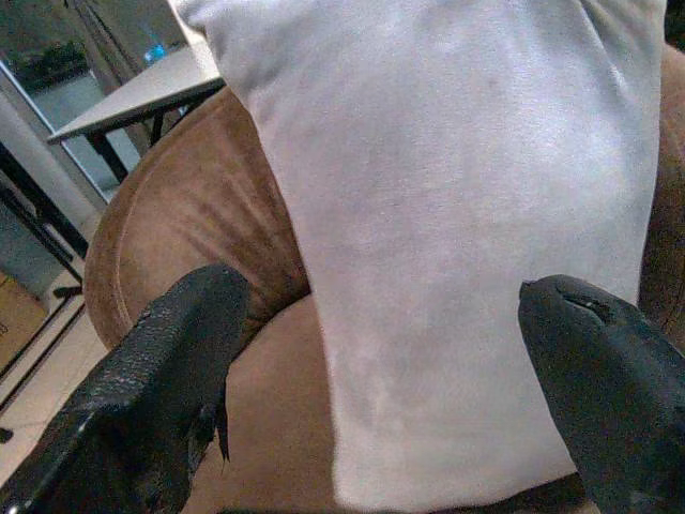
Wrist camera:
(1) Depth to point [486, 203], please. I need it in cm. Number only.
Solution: 22.1
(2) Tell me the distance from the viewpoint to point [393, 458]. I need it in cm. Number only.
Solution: 29.0
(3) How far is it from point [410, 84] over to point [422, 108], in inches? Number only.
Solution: 0.5
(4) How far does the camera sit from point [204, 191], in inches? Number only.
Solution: 26.0
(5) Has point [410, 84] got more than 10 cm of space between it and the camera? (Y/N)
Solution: Y
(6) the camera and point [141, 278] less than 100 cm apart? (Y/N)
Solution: Y
